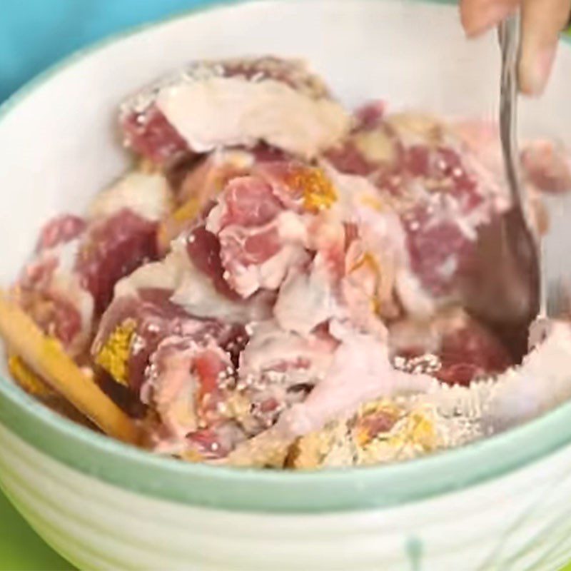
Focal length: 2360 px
Query: Edge to edge, how wide is the white fat on meat at <252, 115> (centimeters)? Roughly is fine.
Result: 2 cm
Query: Before I go further, how long is the white fat on meat at <252, 115> (centimeters)? Roughly is fine.
Result: 7 cm
